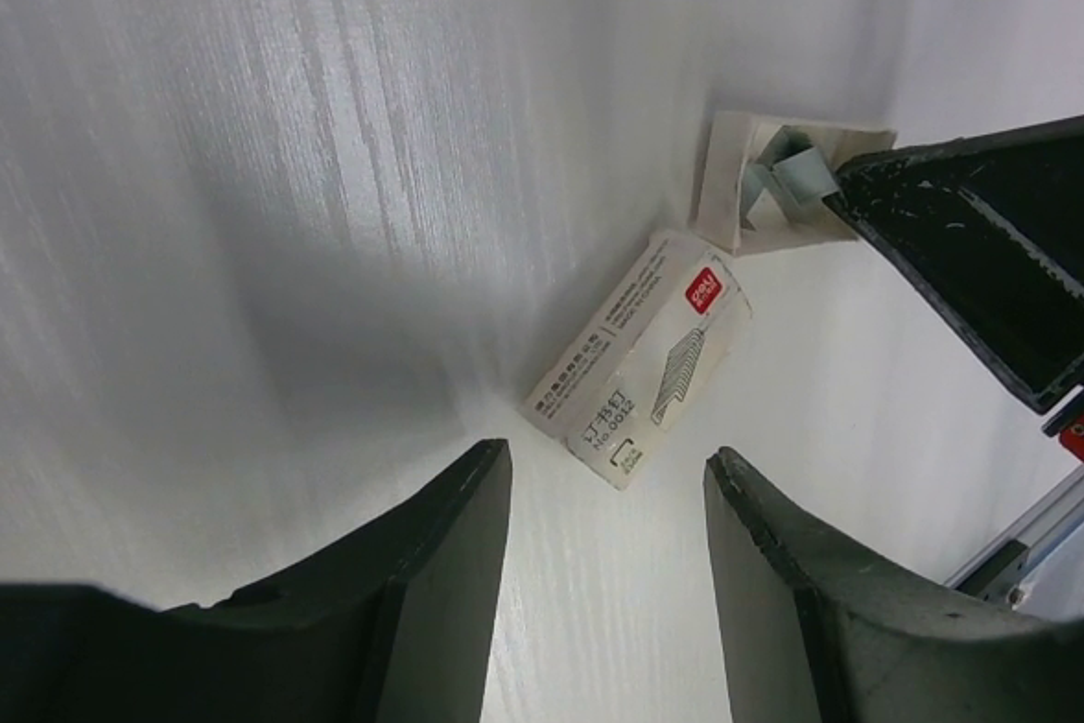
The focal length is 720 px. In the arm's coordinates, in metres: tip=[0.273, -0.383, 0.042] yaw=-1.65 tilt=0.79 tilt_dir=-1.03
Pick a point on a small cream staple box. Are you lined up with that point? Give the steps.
Small cream staple box: pixel (646, 356)
Where the gripper would land if it went straight down: (581, 449)
Offset right in the picture ≈ 0.018 m
Offset up in the picture ≈ 0.016 m
Picture right, in the arm's axes = (cos(yaw), sin(yaw)) = (cos(-1.65), sin(-1.65)) = (-0.079, -0.997)
Picture up, in the arm's axes = (-sin(yaw), cos(yaw)) = (0.997, -0.079)
Move = offset right × picture right + offset up × picture up = 0.018 × (-0.079, -0.997) + 0.016 × (0.997, -0.079) = (0.015, -0.019) m
Goal = tip + move = (0.273, -0.383) + (0.015, -0.019) = (0.288, -0.402) m
Distance to move = √(0.015² + (-0.019)²) = 0.024 m
Lined up (within 0.02 m)? 0.024 ≥ 0.02, so no
